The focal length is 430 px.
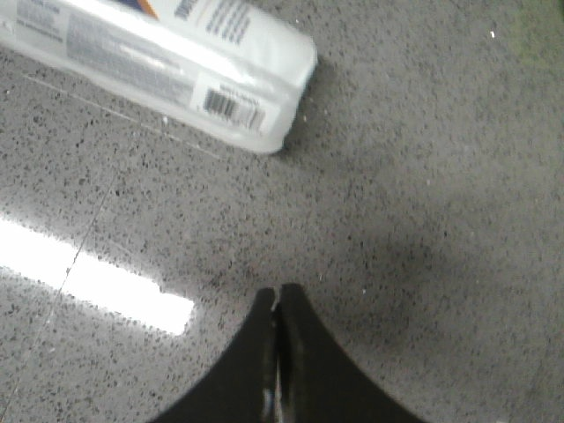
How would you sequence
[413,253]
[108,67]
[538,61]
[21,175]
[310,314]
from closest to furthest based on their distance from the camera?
[310,314] → [108,67] → [21,175] → [413,253] → [538,61]

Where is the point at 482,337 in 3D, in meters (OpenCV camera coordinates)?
(0.137, 0.092, 0.295)

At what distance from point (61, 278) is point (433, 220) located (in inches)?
9.45

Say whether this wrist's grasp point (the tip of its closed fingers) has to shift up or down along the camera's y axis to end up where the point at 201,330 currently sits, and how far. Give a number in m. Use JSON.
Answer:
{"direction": "down", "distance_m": 0.049}

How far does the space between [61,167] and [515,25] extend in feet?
1.069

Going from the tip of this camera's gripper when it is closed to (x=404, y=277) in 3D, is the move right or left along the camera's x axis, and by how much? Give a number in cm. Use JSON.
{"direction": "right", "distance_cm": 8.1}

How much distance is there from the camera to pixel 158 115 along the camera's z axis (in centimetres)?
27.7

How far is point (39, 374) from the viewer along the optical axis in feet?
0.841

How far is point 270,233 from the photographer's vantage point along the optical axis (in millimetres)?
281

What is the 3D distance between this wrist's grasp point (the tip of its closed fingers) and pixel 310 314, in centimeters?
2.0

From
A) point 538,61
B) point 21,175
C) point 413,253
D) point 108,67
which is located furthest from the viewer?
point 538,61

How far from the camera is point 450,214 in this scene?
0.299 metres

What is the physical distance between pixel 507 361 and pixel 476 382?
2.6 centimetres

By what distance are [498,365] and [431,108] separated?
0.590 feet

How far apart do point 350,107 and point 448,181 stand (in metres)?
0.085

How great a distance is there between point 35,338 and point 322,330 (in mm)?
232

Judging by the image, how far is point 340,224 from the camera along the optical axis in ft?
0.944

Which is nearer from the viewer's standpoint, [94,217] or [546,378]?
[94,217]

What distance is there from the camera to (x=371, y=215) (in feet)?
0.955

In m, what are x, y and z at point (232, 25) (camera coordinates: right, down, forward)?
(-0.023, -0.087, 0.215)

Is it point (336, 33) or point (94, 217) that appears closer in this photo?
point (94, 217)

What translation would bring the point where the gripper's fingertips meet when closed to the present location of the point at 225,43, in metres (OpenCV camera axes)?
(-0.030, -0.109, 0.097)

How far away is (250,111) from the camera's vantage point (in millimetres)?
223

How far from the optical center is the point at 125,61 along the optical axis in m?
0.218

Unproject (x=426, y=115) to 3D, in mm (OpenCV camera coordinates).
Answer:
(102, -60, 302)

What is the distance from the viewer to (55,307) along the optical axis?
0.260 m

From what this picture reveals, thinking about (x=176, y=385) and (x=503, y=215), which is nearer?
(x=176, y=385)
